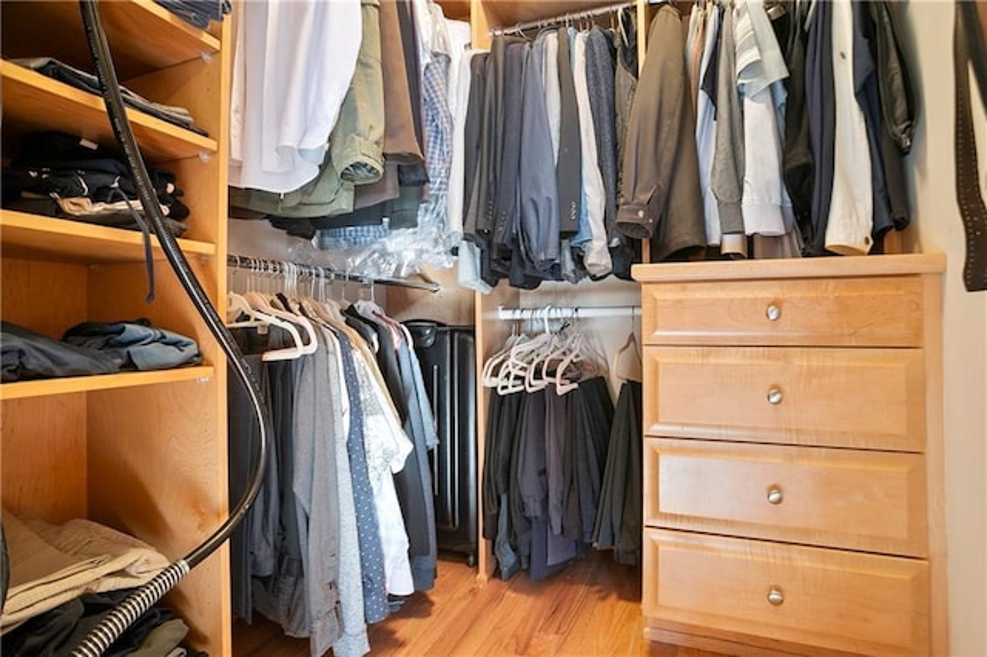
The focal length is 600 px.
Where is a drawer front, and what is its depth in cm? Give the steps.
Location: (790, 494)
Endpoints: (645, 478), (926, 509)
Apparent span = √((926 - 645)² + (509 - 478)²) = 283 px
Real span ≈ 62.4 cm
Depth = focal length · real span / apparent span = 600 · 62.4 / 283 = 132.3 cm
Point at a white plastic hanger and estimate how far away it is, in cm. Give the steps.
Location: (266, 321)
Endpoints: (229, 296), (301, 355)
Apparent span = √((301 - 229)² + (355 - 296)²) = 93 px
Real span ≈ 21.2 cm
Depth = focal length · real span / apparent span = 600 · 21.2 / 93 = 136.8 cm
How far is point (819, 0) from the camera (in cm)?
128.5
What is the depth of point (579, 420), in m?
1.769
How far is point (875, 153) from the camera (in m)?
1.277
